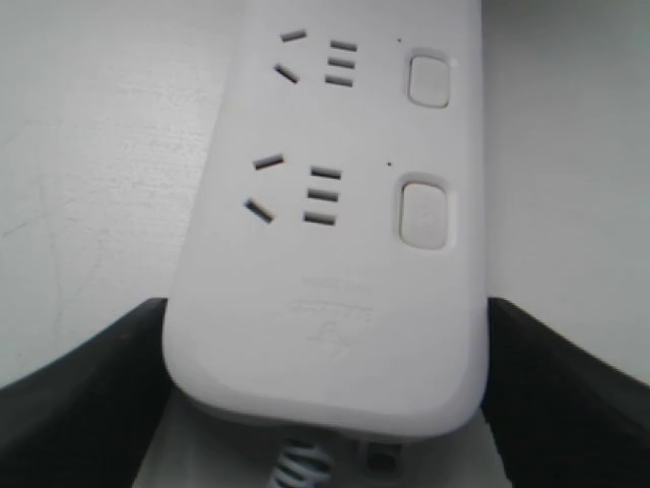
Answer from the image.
Operator: How far the fingers are from the power strip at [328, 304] (centimetres)? Return JSON.
Robot: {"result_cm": 1.8}
